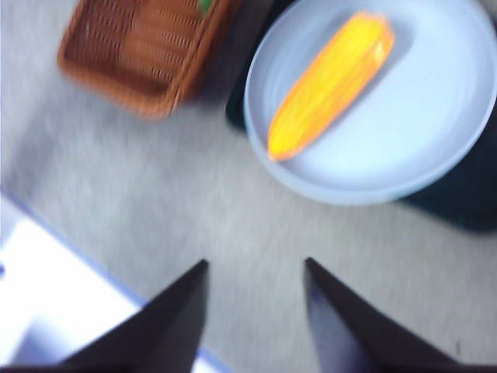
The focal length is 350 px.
### Would shoving the plate @ (435, 116) leftward bring it closer to the middle of the picture?
yes

### Starting from the centre of the picture, which direction leads away from the corn @ (330, 81), right or left?
left

### If the corn @ (330, 81) were moved farther out on its current side of the gripper, which way would it go in the image, left or right?
right

